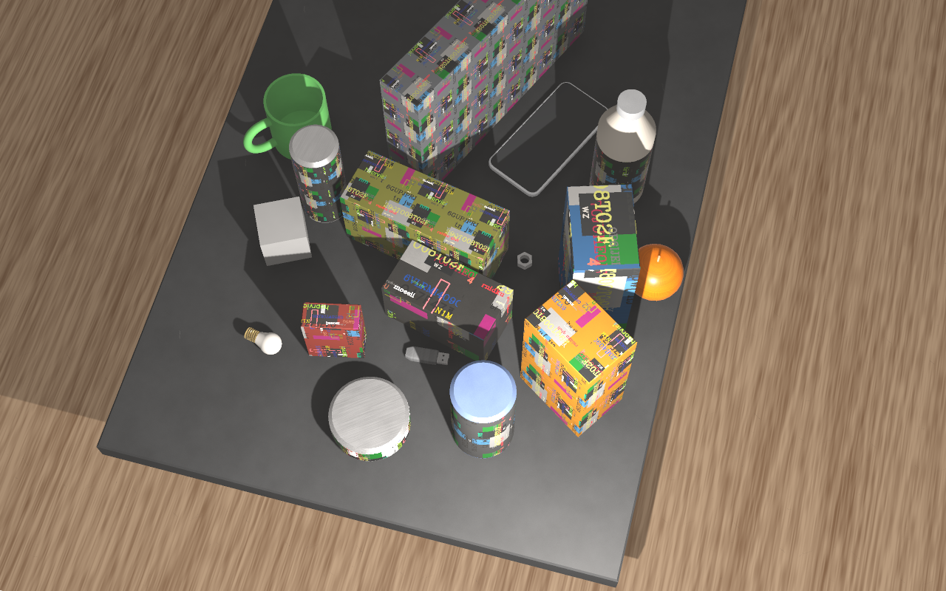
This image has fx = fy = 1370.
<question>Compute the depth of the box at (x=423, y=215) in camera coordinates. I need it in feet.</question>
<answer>4.8 feet</answer>
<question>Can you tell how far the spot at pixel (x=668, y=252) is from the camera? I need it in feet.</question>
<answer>4.9 feet</answer>
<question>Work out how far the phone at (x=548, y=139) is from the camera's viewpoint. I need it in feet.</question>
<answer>5.2 feet</answer>
